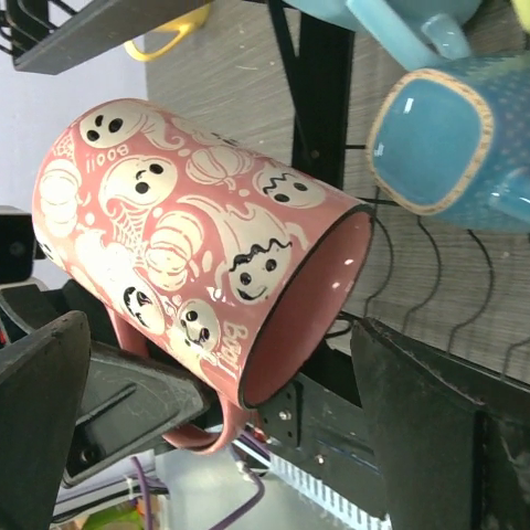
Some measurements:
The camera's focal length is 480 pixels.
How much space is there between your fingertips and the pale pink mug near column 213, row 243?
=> 2.7 centimeters
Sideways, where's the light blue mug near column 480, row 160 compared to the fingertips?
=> Right: 8.9 centimeters
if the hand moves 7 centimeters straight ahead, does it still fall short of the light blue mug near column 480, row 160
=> No
